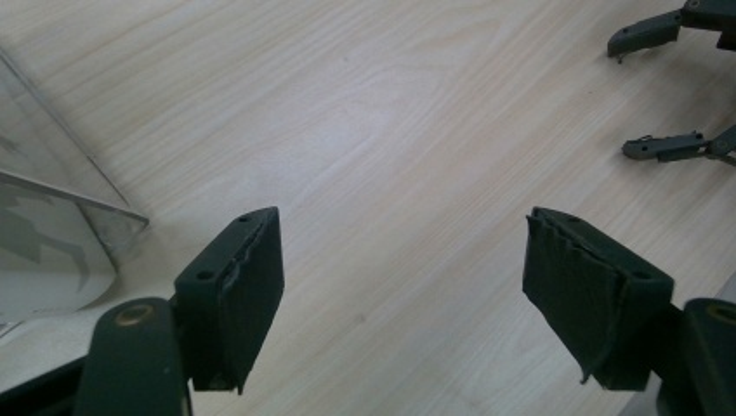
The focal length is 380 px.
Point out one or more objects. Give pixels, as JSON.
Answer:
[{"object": "organiser", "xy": [52, 226]}]

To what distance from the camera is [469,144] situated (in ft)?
0.806

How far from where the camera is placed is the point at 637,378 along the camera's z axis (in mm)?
71

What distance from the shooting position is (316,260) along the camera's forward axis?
8.63 inches

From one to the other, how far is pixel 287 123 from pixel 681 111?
0.934 feet

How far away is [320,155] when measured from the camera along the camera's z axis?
0.752 ft

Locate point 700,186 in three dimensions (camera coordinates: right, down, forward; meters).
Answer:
(0.238, -0.016, 0.267)

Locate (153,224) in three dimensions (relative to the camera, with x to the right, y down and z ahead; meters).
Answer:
(-0.120, 0.009, 0.209)

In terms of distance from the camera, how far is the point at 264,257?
8.9 cm

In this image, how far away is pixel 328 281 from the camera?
218 millimetres

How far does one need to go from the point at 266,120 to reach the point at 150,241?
0.095 metres

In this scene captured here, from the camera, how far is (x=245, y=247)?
0.264 ft

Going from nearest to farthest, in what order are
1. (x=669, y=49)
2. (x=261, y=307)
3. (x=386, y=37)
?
1. (x=261, y=307)
2. (x=386, y=37)
3. (x=669, y=49)

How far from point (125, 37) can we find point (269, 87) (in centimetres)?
8.9

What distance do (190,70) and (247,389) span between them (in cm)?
18.7

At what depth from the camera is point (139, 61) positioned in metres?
0.222

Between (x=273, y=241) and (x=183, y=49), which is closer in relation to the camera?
(x=273, y=241)

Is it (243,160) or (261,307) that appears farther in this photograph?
(243,160)
